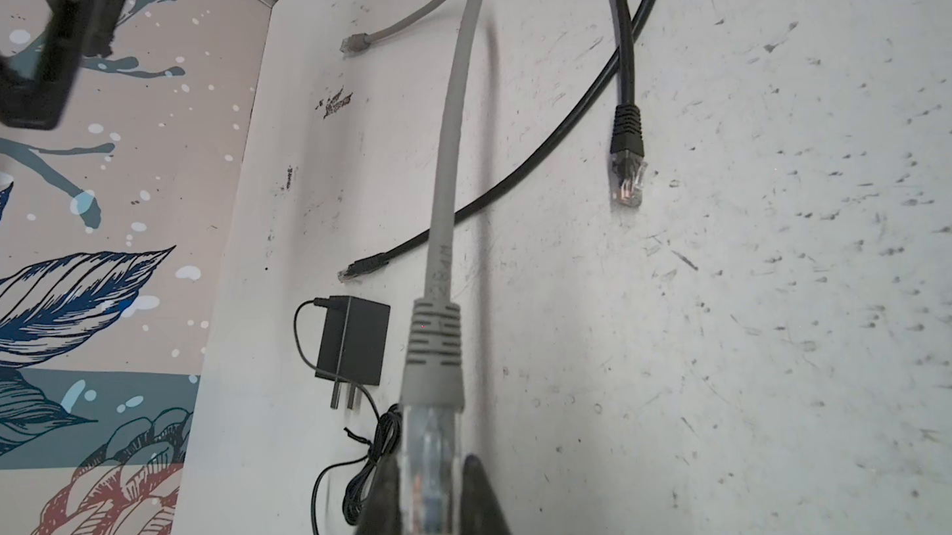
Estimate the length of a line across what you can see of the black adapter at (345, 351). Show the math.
Real size: about 4.0 cm
Opposite edges: (319, 352), (383, 350)
Size in pixels = sqrt((383 - 319)^2 + (352 - 350)^2) = 64 px
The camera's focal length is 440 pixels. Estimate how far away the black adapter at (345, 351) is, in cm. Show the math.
Depth = focal length * real size / size in pixels = 440 * 4.0 / 64 = 27.5 cm
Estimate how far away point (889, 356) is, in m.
0.131
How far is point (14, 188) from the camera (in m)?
0.463
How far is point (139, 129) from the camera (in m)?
0.561
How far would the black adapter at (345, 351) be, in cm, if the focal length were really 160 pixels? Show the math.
Depth = focal length * real size / size in pixels = 160 * 4.0 / 64 = 10.0 cm
